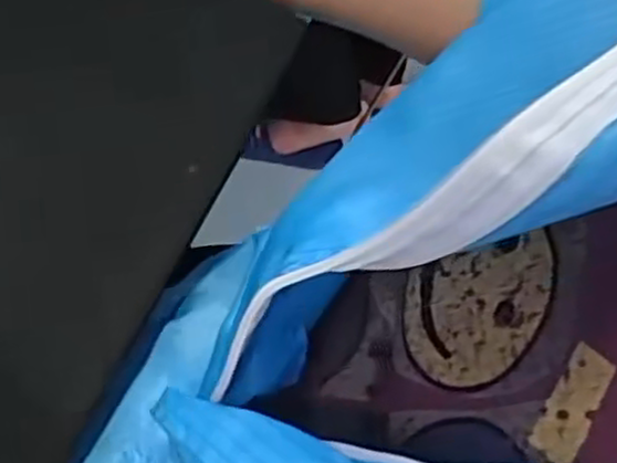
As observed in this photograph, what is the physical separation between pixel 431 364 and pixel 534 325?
4.2 centimetres

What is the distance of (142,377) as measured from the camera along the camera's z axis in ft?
1.370

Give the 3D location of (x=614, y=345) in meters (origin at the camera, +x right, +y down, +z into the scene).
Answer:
(0.078, 0.029, 0.233)

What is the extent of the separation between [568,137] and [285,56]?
24.8 centimetres

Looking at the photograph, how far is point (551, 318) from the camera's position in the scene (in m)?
0.256

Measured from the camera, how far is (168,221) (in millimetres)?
379

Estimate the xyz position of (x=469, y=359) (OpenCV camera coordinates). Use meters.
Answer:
(0.050, 0.041, 0.279)

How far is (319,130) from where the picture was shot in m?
1.301

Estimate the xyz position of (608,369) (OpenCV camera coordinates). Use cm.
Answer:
(7.6, 3.5, 23.2)

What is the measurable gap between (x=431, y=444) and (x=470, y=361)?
0.029 m

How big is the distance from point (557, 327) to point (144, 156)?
215mm

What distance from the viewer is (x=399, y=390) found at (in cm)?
30.0

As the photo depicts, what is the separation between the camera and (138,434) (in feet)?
1.303

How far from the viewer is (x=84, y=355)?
13.70 inches

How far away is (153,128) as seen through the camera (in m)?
0.400

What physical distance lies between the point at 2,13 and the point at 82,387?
21.1 cm

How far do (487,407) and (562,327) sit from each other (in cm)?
3.5

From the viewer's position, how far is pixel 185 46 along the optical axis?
17.42 inches
